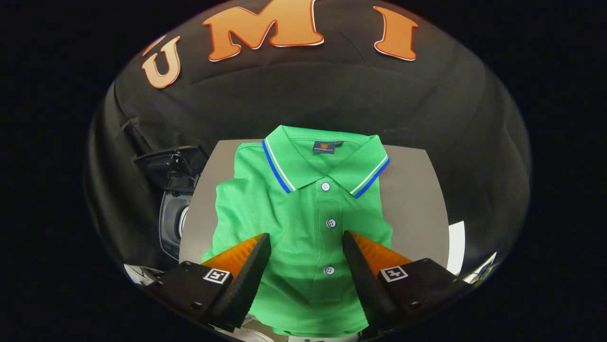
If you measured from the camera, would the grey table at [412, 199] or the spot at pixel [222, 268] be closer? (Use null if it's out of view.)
Checking the grey table at [412, 199] against the spot at pixel [222, 268], the one with less depth is the spot at pixel [222, 268].
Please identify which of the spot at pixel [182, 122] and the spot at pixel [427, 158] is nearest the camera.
The nearer to the camera, of the spot at pixel [182, 122] and the spot at pixel [427, 158], is the spot at pixel [427, 158].
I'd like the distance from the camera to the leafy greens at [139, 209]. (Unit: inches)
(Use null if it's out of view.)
null
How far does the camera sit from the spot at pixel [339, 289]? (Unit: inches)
Looking through the camera, the spot at pixel [339, 289] is about 4 inches away.
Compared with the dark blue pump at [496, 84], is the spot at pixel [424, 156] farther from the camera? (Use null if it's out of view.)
null
